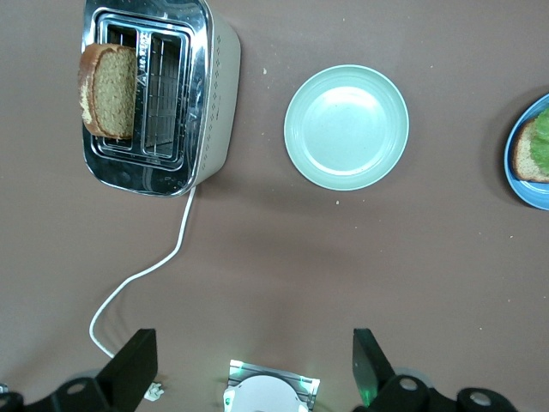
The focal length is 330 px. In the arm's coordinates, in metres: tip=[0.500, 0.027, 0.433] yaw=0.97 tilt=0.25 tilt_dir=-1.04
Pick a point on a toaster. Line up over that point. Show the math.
Toaster: pixel (187, 47)
Where the gripper would land: (297, 169)
Offset right in the picture ~ -0.115 m
Offset up in the picture ~ 0.170 m
Picture right, in the arm's axes = (cos(yaw), sin(yaw)) = (cos(0.97), sin(0.97)) = (0.565, 0.825)
Picture up, in the arm's axes = (-sin(yaw), cos(yaw)) = (-0.825, 0.565)
Move = offset right * picture right + offset up * picture up = -0.115 * (0.565, 0.825) + 0.170 * (-0.825, 0.565) = (-0.205, 0.001) m
New position = tip + move = (0.500, 0.027) + (-0.205, 0.001) = (0.295, 0.028) m
Length of the move = sqrt((-0.205)**2 + 0.001**2) = 0.205 m
Lined up before the move (within 0.02 m)? 0.205 >= 0.02, so no
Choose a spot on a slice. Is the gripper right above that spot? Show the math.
Slice: pixel (107, 70)
Where the gripper would land: (297, 169)
Offset right in the picture ~ -0.199 m
Offset up in the picture ~ 0.146 m
Picture right, in the arm's axes = (cos(yaw), sin(yaw)) = (cos(0.97), sin(0.97)) = (0.565, 0.825)
Picture up, in the arm's axes = (-sin(yaw), cos(yaw)) = (-0.825, 0.565)
Move = offset right * picture right + offset up * picture up = -0.199 * (0.565, 0.825) + 0.146 * (-0.825, 0.565) = (-0.233, -0.082) m
New position = tip + move = (0.500, 0.027) + (-0.233, -0.082) = (0.267, -0.055) m
Length of the move = sqrt((-0.233)**2 + (-0.082)**2) = 0.247 m
Lined up (within 0.02 m)? 0.247 >= 0.02, so no
